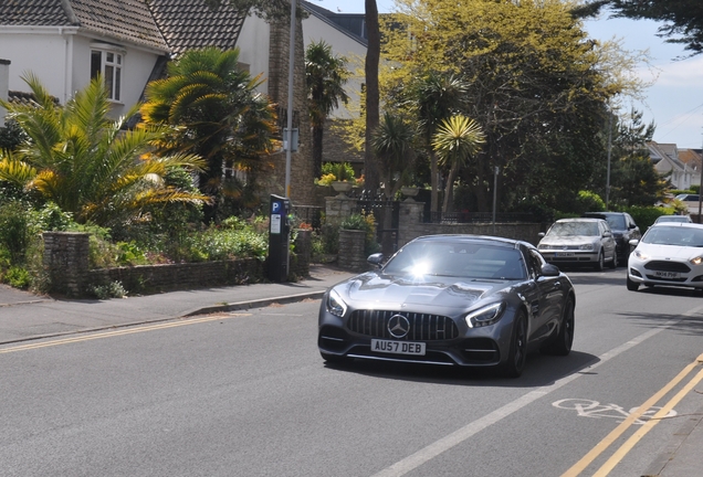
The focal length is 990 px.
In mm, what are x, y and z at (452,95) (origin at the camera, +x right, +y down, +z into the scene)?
(3375, -4777, 32906)

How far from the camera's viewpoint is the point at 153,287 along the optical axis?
17.8 meters

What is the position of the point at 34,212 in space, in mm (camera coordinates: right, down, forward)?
(-5611, -460, 17469)

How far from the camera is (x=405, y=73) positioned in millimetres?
38125

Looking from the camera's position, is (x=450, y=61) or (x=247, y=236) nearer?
(x=247, y=236)

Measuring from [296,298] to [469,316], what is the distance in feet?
30.9

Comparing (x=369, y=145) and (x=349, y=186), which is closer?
(x=369, y=145)

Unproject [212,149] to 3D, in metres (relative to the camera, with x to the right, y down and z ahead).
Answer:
(-3.36, -2.15, 23.86)

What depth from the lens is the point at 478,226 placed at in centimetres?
3547

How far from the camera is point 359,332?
9844 millimetres

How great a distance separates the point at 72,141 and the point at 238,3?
40.3 ft

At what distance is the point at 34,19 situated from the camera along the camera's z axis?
2966cm

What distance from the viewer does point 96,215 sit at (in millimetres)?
18938

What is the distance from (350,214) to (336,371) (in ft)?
59.5

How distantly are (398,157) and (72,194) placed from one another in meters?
14.8

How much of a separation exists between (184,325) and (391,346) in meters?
5.33

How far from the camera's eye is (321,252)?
26453mm

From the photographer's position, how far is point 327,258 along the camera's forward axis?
26.2 m

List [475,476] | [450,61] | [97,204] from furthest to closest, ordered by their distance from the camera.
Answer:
1. [450,61]
2. [97,204]
3. [475,476]

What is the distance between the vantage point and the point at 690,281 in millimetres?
21797

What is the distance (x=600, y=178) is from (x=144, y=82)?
1512 inches

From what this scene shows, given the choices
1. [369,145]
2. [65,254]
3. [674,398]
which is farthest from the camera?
[369,145]
